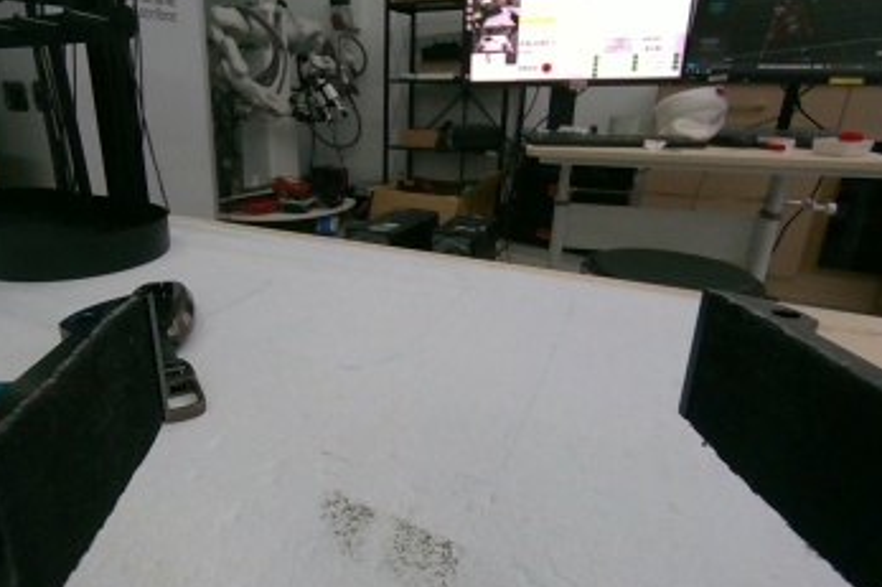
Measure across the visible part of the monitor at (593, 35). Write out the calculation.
True size ~ 58.4 cm
Endpoints: (466, 35), (685, 35)
Apparent size = 685 - 466 = 219 px
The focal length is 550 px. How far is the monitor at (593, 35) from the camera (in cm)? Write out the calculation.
Distance = focal length * true size / apparent size = 550 * 58.4 / 219 = 146.7 cm
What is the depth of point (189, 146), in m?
2.354
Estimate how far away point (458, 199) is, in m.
2.588
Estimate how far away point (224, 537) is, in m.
0.174
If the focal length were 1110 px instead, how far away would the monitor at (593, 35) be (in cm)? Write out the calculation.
Distance = focal length * true size / apparent size = 1110 * 58.4 / 219 = 296.0 cm
